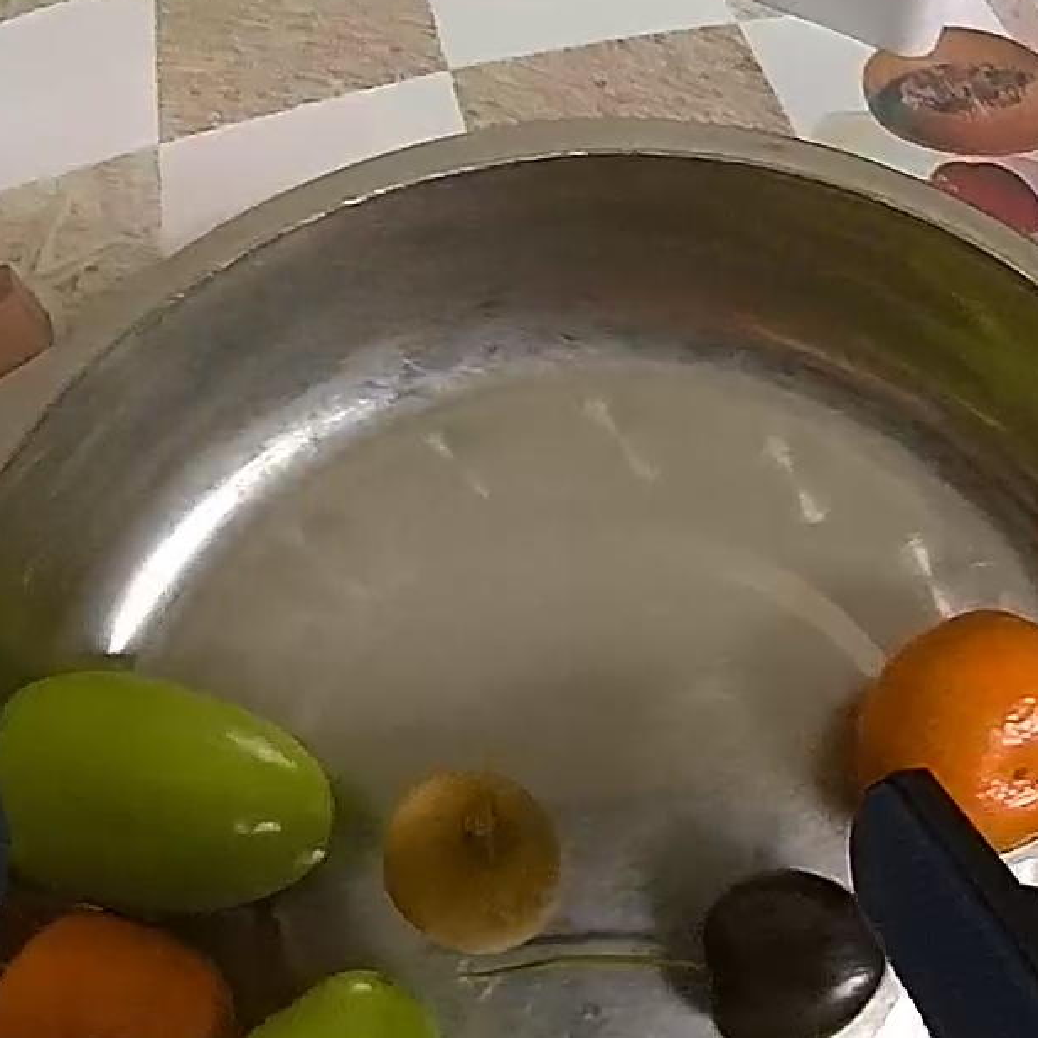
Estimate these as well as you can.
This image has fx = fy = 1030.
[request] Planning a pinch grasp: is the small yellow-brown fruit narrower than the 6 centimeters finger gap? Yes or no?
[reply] yes
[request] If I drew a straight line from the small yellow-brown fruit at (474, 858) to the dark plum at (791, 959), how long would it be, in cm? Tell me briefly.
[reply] Around 4.7 centimeters, point to point.
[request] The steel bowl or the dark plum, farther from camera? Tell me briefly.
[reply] The steel bowl, by depth.
